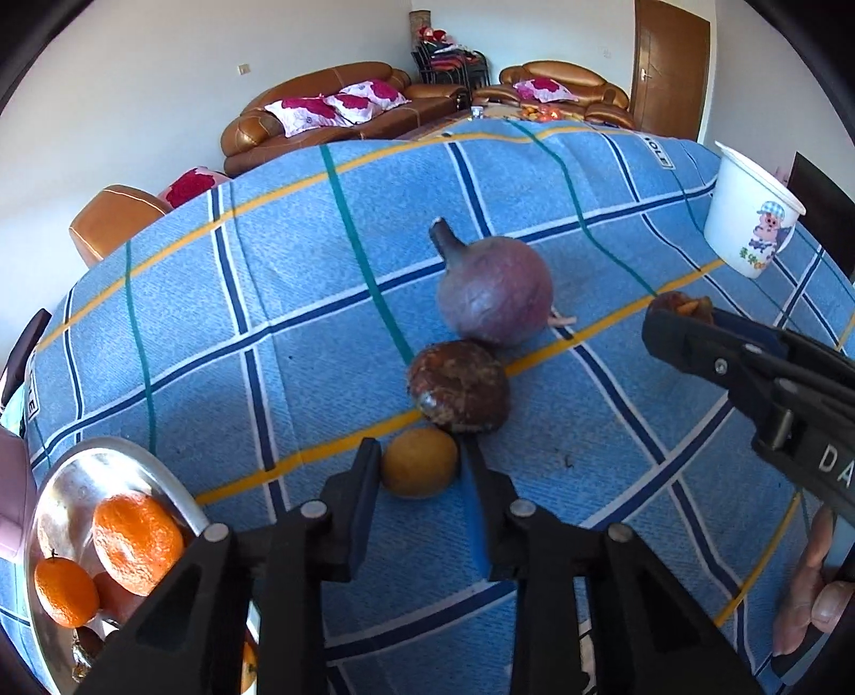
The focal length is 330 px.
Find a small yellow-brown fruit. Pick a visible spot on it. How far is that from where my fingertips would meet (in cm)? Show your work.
Where the fingertips would meet: at (417, 451), depth ~ 13.1 cm
Small yellow-brown fruit: at (420, 463), depth ~ 10.6 cm
Ahead = object depth - fingertip depth = 10.6 - 13.1 = -2.5 cm
Right of the fingertips ~ 0.1 cm
Down from the fingertips ~ -0.2 cm
Straight-line distance = sqrt(ahead**2 + right**2 + down**2) = sqrt((-2.5)**2 + 0.1**2 + (-0.2)**2) = 2.5 cm
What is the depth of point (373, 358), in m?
0.157
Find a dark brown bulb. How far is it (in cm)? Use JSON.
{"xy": [458, 386], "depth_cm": 11.6}
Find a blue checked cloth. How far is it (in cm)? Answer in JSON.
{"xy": [267, 278], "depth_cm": 16.9}
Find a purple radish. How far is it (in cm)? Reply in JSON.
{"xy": [495, 292], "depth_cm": 12.0}
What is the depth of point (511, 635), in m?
0.082
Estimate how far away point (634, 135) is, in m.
0.208
